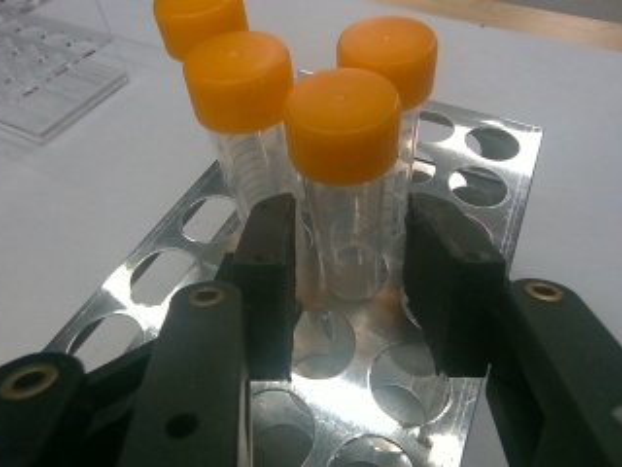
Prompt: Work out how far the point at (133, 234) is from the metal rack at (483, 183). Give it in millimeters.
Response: Roughly 173 mm.

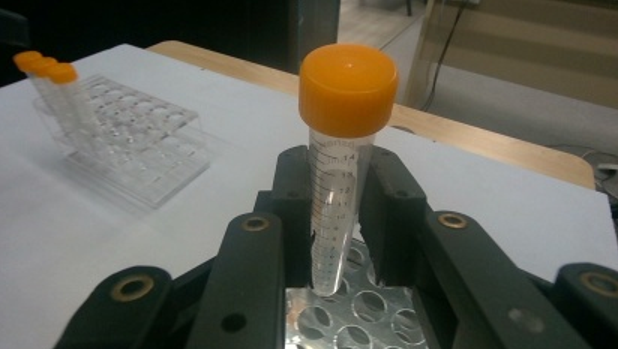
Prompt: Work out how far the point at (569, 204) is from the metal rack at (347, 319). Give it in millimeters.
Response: Roughly 322 mm.

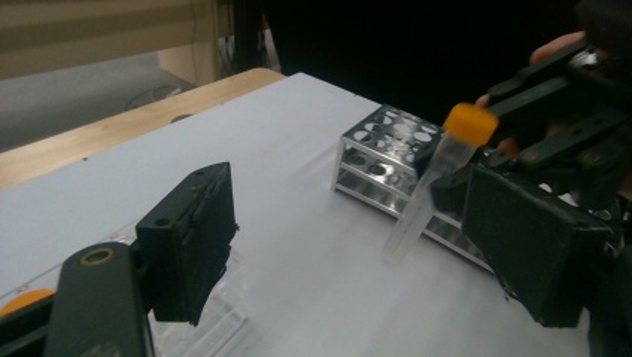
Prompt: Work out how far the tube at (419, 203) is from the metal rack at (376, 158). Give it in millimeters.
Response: Roughly 164 mm.

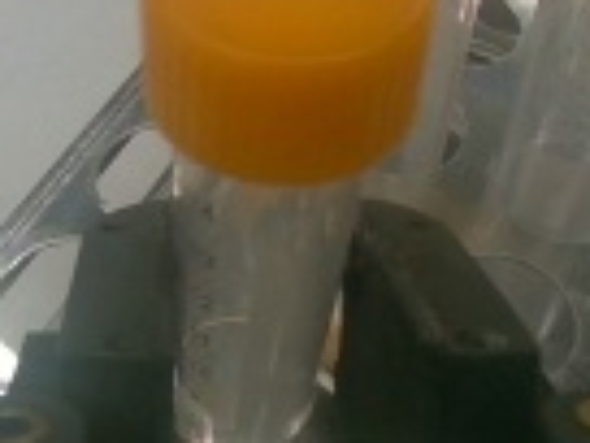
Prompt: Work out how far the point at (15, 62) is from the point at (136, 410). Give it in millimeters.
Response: Roughly 186 mm.

